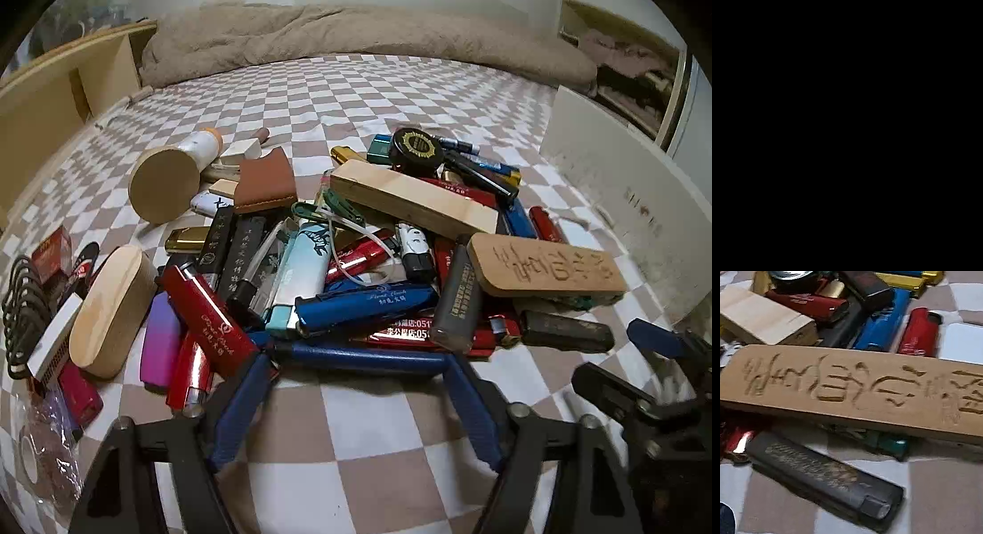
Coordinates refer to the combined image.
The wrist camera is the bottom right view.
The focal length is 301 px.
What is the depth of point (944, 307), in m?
0.19
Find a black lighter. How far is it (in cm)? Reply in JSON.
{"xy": [822, 473], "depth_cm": 12.3}
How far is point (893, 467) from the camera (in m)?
0.13
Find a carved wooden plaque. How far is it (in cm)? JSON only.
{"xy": [880, 395], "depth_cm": 13.4}
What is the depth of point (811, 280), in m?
0.22
